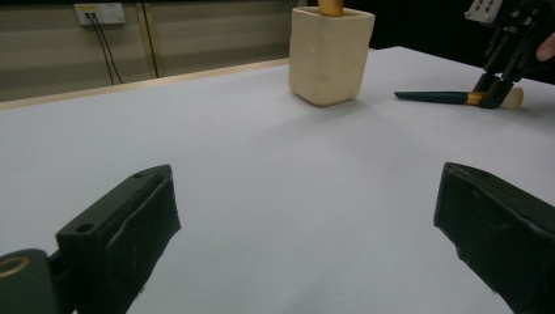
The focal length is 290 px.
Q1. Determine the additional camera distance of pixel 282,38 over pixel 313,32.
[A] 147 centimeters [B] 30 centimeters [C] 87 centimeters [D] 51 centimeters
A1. [A] 147 centimeters

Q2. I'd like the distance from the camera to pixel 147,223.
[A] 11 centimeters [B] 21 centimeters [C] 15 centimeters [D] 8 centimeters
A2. [D] 8 centimeters

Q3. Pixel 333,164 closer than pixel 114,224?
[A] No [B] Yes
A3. [A] No

